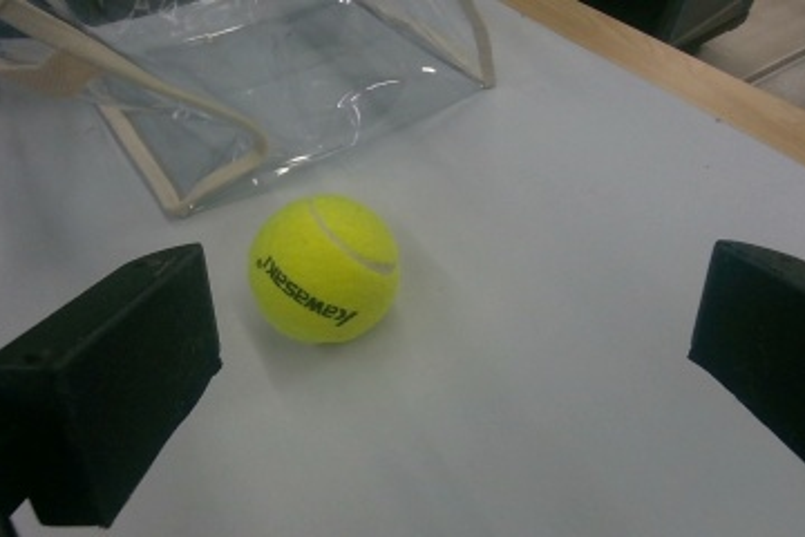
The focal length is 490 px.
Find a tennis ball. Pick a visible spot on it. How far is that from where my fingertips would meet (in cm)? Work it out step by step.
Where the fingertips would meet: at (458, 296), depth ≈ 11.2 cm
Tennis ball: at (323, 251), depth ≈ 19.3 cm
Ahead = object depth - fingertip depth = 19.3 - 11.2 = 8.1 cm
Right of the fingertips ≈ -4.7 cm
Down from the fingertips ≈ -1.3 cm
Straight-line distance = √(ahead² + right² + down²) = √(8.1² + (-4.7)² + (-1.3)²) = 9.5 cm
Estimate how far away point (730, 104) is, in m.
0.38
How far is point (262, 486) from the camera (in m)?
0.20
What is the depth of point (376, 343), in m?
0.24
